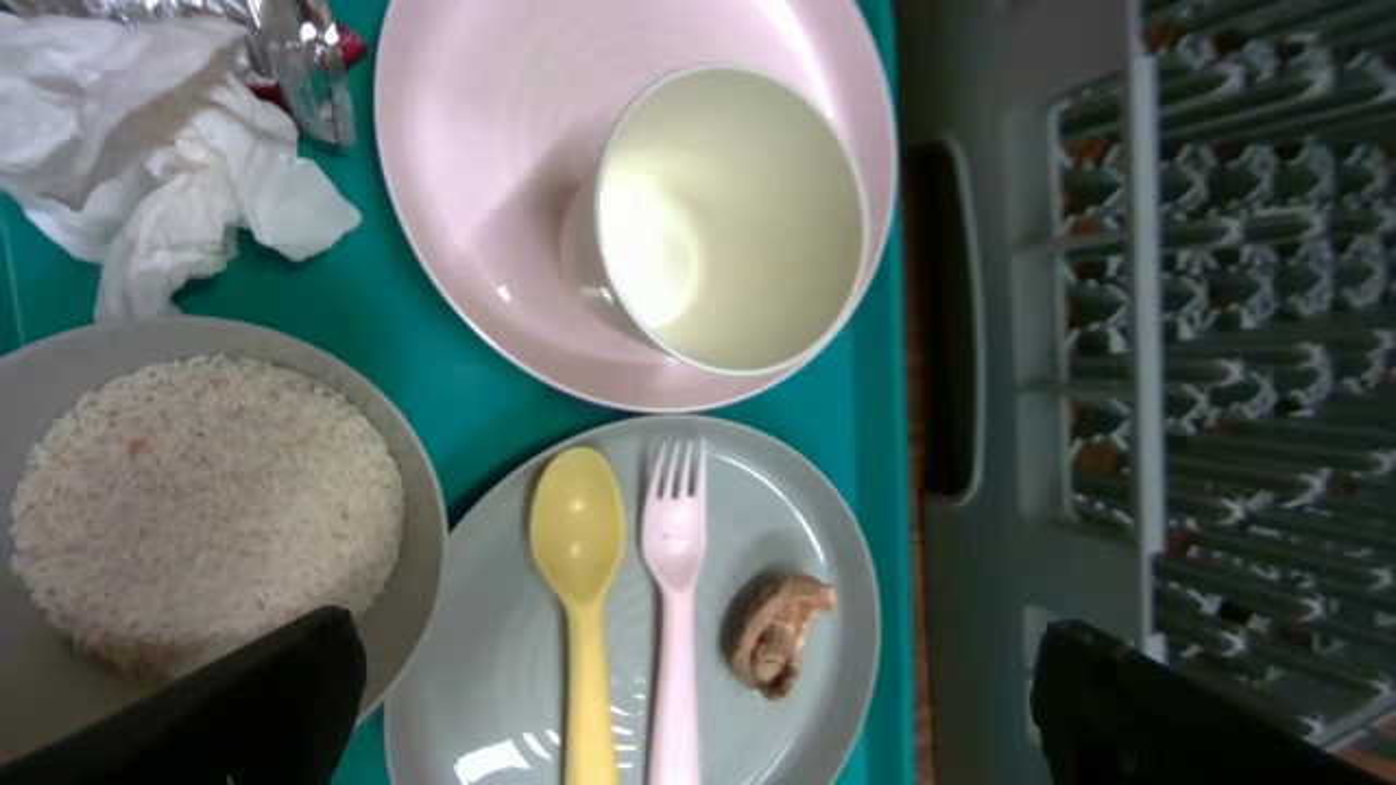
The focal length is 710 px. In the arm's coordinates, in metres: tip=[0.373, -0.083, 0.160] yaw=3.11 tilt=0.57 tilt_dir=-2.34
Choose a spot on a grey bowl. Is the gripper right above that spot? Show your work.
Grey bowl: at (415, 572)
Where the gripper would land: (516, 474)
Gap right in the picture ~ -0.032 m
Gap up in the picture ~ -0.026 m
Picture right, in the arm's axes = (cos(yaw), sin(yaw)) = (cos(3.11), sin(3.11)) = (-1.000, 0.032)
Picture up, in the arm's axes = (-sin(yaw), cos(yaw)) = (-0.032, -1.000)
Move = gap right * picture right + gap up * picture up = -0.032 * (-1.000, 0.032) + (-0.026) * (-0.032, -1.000) = (0.033, 0.025) m
Target = tip + move = (0.373, -0.083) + (0.033, 0.025) = (0.406, -0.058) m
Distance to move = sqrt(0.033**2 + 0.025**2) = 0.041 m
Lined up (within 0.02 m)? 0.041 >= 0.02, so no
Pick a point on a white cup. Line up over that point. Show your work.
White cup: at (725, 214)
Where the gripper would land: (516, 474)
Gap right in the picture ~ 0.072 m
Gap up in the picture ~ 0.089 m
Picture right, in the arm's axes = (cos(yaw), sin(yaw)) = (cos(3.11), sin(3.11)) = (-1.000, 0.032)
Picture up, in the arm's axes = (-sin(yaw), cos(yaw)) = (-0.032, -1.000)
Move = gap right * picture right + gap up * picture up = 0.072 * (-1.000, 0.032) + 0.089 * (-0.032, -1.000) = (-0.075, -0.087) m
Target = tip + move = (0.373, -0.083) + (-0.075, -0.087) = (0.298, -0.170) m
Distance to move = sqrt((-0.075)**2 + (-0.087)**2) = 0.115 m
Lined up before moving (within 0.02 m)? 0.115 >= 0.02, so no
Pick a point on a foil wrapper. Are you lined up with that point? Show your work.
Foil wrapper: at (286, 33)
Where the gripper would land: (516, 474)
Gap right in the picture ~ -0.062 m
Gap up in the picture ~ 0.121 m
Picture right, in the arm's axes = (cos(yaw), sin(yaw)) = (cos(3.11), sin(3.11)) = (-1.000, 0.032)
Picture up, in the arm's axes = (-sin(yaw), cos(yaw)) = (-0.032, -1.000)
Move = gap right * picture right + gap up * picture up = -0.062 * (-1.000, 0.032) + 0.121 * (-0.032, -1.000) = (0.058, -0.123) m
Target = tip + move = (0.373, -0.083) + (0.058, -0.123) = (0.431, -0.206) m
Distance to move = sqrt(0.058**2 + (-0.123)**2) = 0.136 m
Lined up (within 0.02 m)? 0.136 >= 0.02, so no
